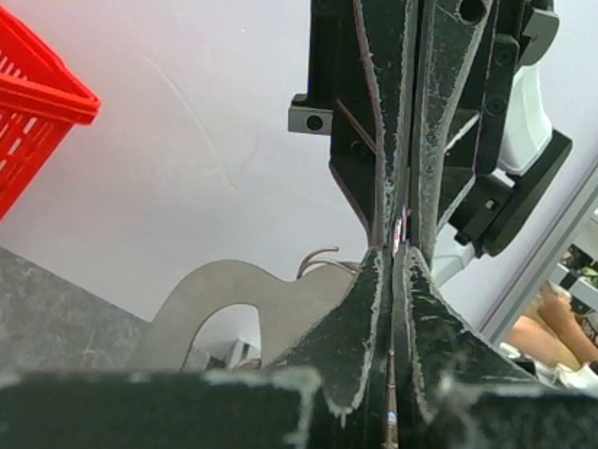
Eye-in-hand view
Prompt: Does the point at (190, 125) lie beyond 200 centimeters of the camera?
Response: No

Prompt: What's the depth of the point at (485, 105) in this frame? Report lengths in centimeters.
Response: Looks like 21.0 centimeters.

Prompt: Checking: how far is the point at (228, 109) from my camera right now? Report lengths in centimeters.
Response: The camera is 79.7 centimeters from the point at (228, 109).

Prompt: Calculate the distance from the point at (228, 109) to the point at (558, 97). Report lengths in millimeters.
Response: My estimate is 423 millimeters.

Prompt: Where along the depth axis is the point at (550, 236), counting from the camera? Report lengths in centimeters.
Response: 81.2 centimeters from the camera.

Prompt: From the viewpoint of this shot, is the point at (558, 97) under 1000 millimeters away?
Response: Yes

